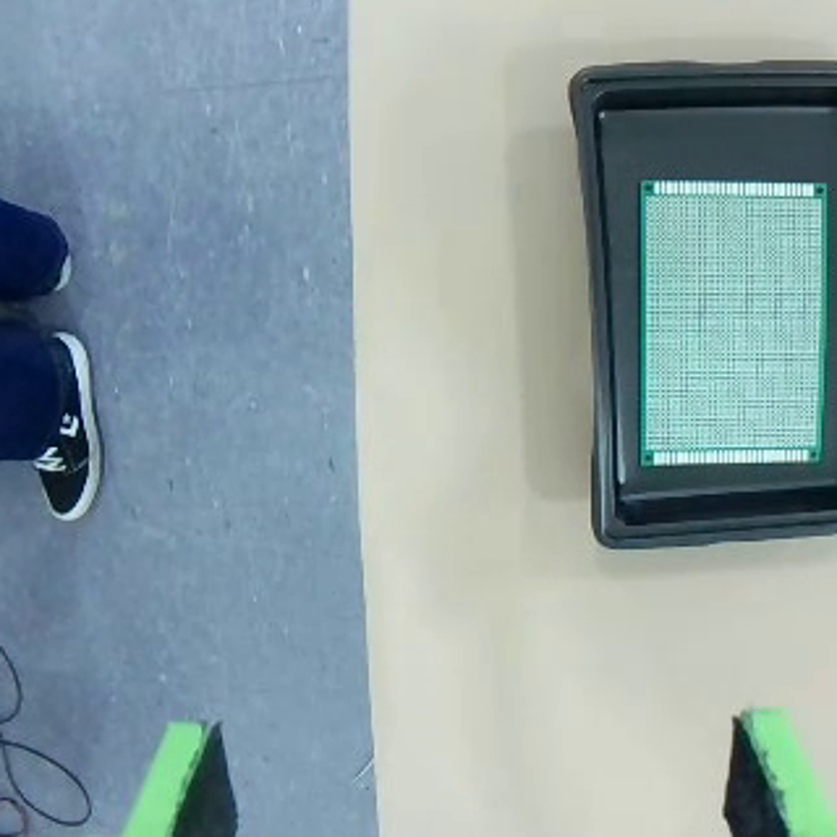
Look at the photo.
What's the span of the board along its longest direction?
Around 4.7 in
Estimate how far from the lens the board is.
Around 15.1 in
